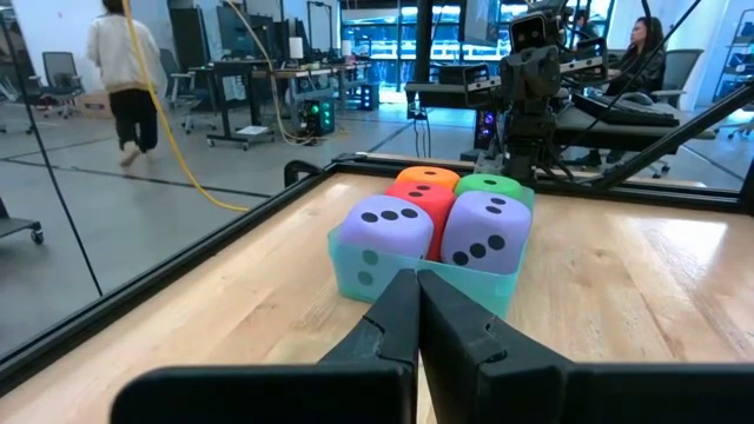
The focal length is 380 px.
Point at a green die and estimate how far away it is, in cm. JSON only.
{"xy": [509, 186], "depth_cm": 47.5}
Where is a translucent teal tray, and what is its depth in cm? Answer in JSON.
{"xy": [368, 269], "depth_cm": 36.2}
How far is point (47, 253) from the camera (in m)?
2.135
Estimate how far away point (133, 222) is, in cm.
253.2
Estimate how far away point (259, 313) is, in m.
0.371
